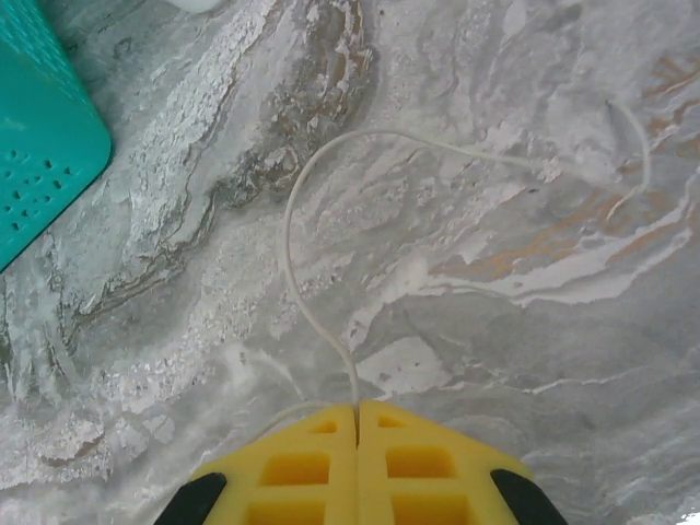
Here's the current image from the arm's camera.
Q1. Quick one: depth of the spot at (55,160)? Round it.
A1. Approx. 8 in

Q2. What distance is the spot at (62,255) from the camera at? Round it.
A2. Approx. 9 in

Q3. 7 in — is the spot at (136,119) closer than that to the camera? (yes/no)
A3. No

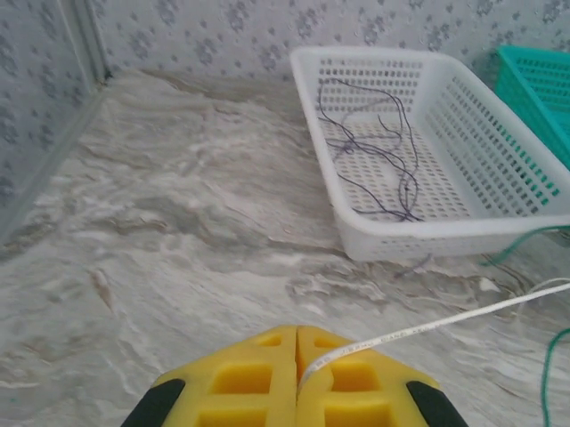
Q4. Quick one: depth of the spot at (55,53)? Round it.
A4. Approx. 21 in

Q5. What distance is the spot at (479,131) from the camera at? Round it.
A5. Approx. 18 in

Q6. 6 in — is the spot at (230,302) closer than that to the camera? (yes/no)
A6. No

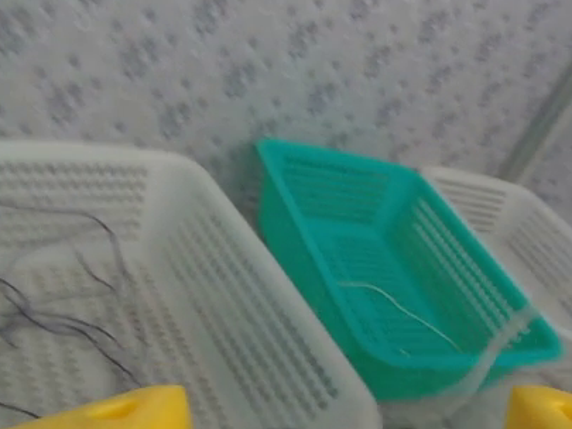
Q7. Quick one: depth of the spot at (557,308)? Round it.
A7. Approx. 32 in

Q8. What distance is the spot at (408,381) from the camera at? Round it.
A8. Approx. 19 in

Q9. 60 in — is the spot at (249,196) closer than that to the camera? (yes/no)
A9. Yes

